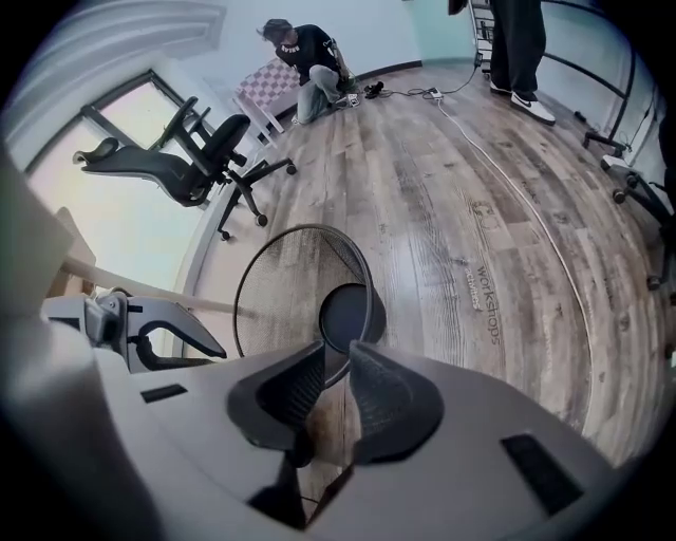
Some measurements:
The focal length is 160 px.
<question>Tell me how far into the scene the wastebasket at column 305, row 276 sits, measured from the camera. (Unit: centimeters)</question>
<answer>55 centimeters</answer>
